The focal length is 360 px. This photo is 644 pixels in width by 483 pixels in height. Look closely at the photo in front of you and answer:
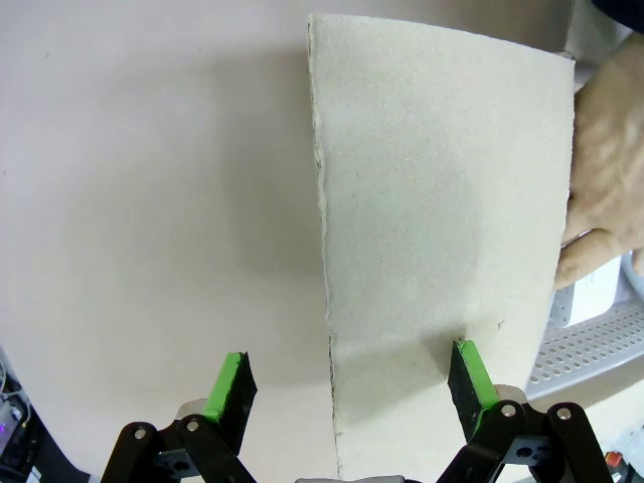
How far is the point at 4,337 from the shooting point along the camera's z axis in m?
0.21

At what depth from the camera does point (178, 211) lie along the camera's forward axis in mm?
227

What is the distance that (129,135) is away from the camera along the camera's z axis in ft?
0.66

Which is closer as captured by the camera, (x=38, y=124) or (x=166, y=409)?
(x=38, y=124)

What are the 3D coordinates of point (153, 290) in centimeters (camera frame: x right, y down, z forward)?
(-11.3, 2.9, 23.9)

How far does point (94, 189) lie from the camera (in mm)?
206

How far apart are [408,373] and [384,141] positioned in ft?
0.30

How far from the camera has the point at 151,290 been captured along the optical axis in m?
0.24

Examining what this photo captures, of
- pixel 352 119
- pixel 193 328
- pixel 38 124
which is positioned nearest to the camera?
pixel 352 119

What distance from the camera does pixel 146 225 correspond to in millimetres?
224

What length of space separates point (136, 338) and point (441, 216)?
0.760 feet

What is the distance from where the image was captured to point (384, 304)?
0.416 ft

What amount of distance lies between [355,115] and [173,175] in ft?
0.51

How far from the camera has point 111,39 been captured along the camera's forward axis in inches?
6.98

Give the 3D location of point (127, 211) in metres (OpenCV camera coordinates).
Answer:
(-0.122, -0.025, 0.217)

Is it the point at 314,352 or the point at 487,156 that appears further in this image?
the point at 314,352
